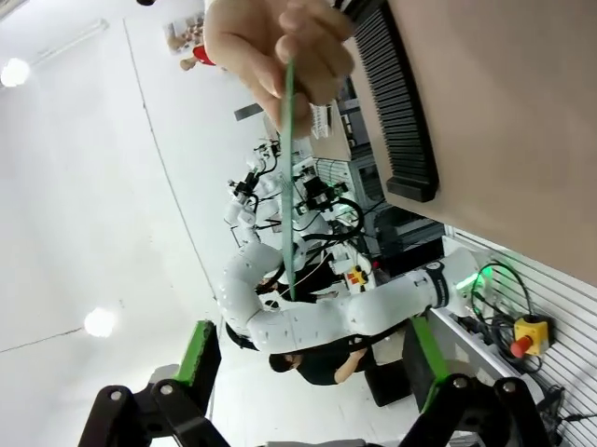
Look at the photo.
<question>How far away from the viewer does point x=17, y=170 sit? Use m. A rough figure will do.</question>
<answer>4.1</answer>
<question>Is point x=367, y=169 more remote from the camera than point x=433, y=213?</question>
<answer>Yes</answer>
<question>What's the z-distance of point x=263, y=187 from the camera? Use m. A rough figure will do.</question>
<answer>1.9</answer>
